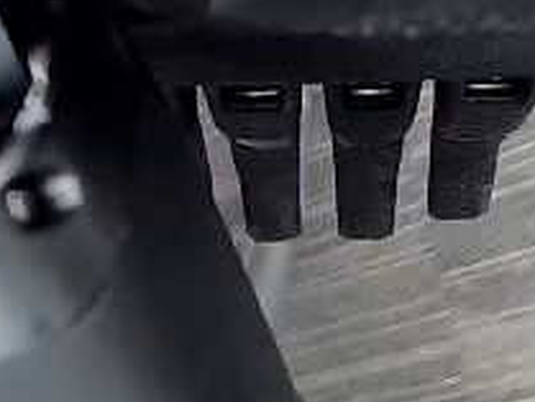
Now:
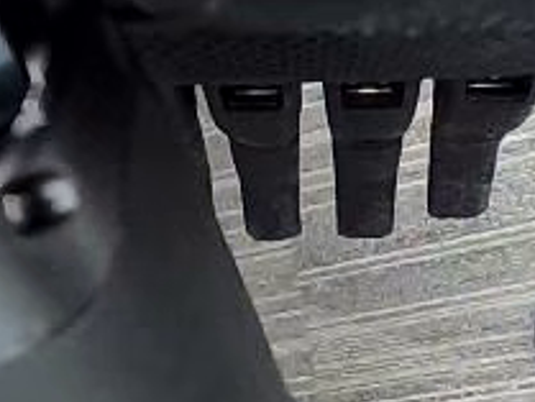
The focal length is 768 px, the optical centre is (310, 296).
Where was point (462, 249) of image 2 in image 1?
out of view
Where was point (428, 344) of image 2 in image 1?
out of view
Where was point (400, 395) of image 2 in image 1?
out of view
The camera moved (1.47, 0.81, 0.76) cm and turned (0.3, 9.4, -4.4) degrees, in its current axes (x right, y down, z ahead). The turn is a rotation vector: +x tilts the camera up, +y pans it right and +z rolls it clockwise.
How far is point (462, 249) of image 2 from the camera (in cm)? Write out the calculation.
Match in image 1: out of view, so can't triangulate
Depth ≈ 61.7 cm
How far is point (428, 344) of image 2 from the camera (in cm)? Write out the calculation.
Match in image 1: out of view, so can't triangulate
Depth ≈ 62.4 cm
